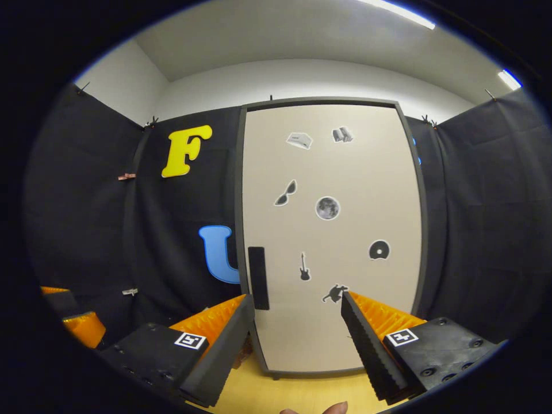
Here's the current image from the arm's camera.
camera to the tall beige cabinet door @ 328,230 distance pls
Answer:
about 32.1 centimetres
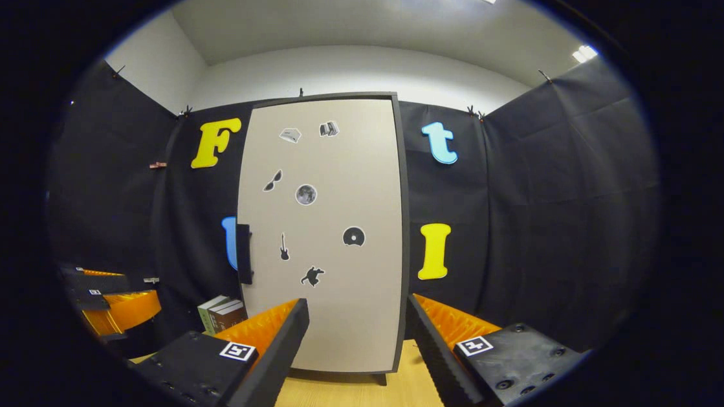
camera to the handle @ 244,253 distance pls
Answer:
about 39.1 centimetres
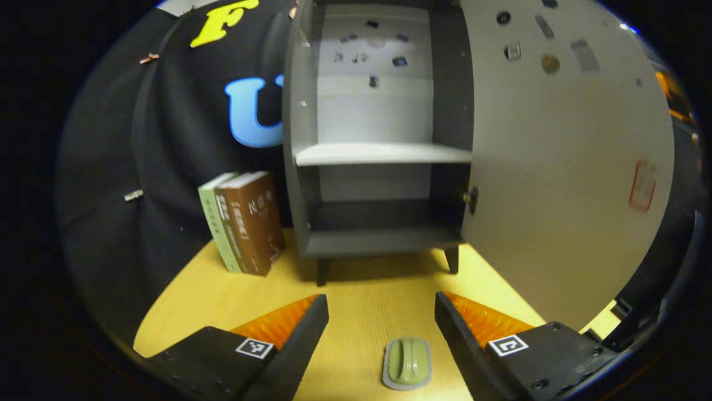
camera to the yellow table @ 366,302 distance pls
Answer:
about 42.3 centimetres
